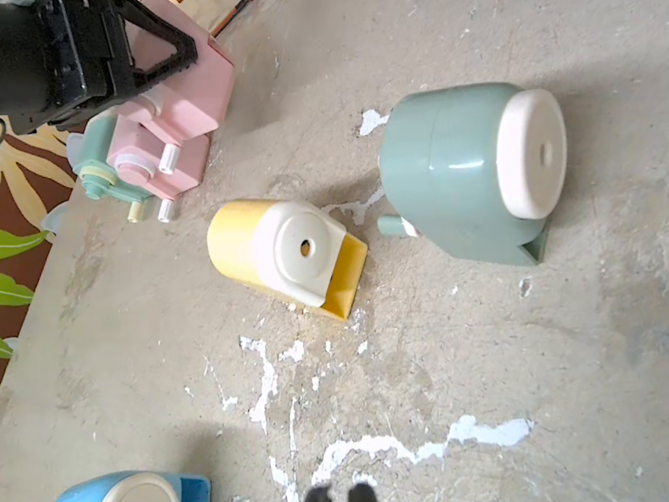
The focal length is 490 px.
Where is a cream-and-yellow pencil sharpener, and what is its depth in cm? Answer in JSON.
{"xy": [280, 245], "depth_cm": 25.3}
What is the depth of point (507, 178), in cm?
18.8
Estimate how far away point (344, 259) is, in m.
0.323
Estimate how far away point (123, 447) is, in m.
0.417
